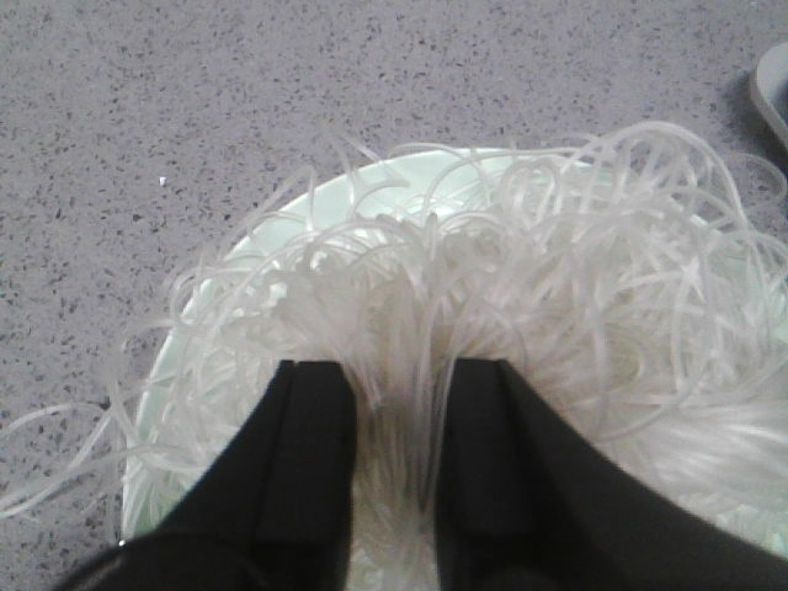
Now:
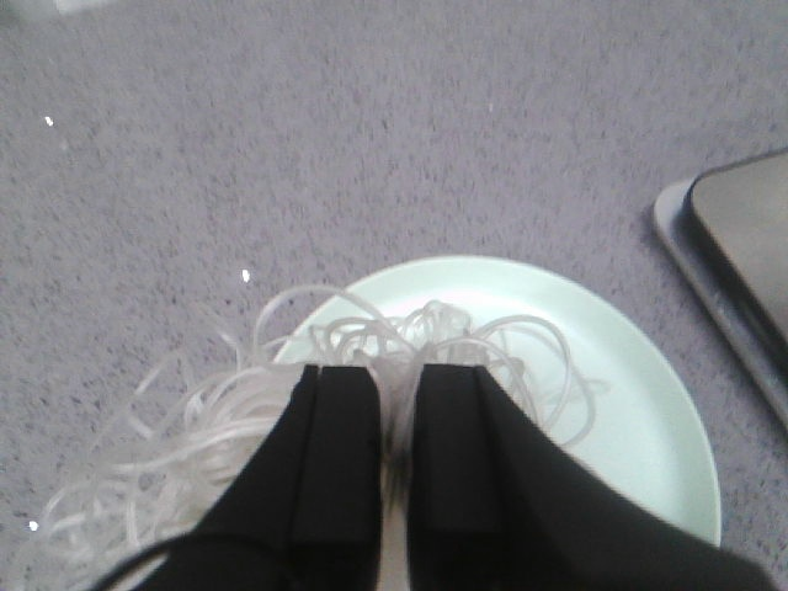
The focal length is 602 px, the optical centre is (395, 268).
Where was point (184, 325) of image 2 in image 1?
[70, 250]
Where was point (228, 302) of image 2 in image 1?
[136, 218]
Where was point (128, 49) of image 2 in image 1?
out of view
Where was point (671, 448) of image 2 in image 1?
out of view
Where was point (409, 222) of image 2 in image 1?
[396, 105]
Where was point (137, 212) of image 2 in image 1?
[13, 94]
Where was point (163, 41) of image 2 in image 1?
out of view
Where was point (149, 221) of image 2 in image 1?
[29, 105]
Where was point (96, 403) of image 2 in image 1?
out of view
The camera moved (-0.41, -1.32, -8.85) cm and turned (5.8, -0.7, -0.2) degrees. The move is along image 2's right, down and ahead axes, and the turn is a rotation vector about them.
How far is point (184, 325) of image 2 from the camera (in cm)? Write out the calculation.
Match in image 1: (70, 250)
Lens distortion: small
Corrected for the turn = (70, 250) rotated by (-5.8, 0.7, 0.2) degrees = (79, 310)
Shift in x = 79 - 184 = -105 px
Pixels from centre = 79 - 395 = -316 px
Depth = (focal length * move right - pixels from centre * move ahead) / shift = (602 * (-0.41) - (-316) * (-8.85)) / (-105) = (-246.82 - 2796.6) / (-105) = -3043.42 / (-105) = 29.0 cm
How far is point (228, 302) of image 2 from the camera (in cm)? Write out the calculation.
Match in image 1: (136, 218)
Lens distortion: small
Corrected for the turn = (136, 218) rotated by (-5.8, 0.7, 0.2) degrees = (146, 278)
Shift in x = 146 - 228 = -82 px
Pixels from centre = 146 - 395 = -249 px
Depth = (focal length * move right - pixels from centre * move ahead) / shift = (602 * (-0.41) - (-249) * (-8.85)) / (-82) = (-246.82 - 2203.65) / (-82) = -2450.47 / (-82) = 29.9 cm
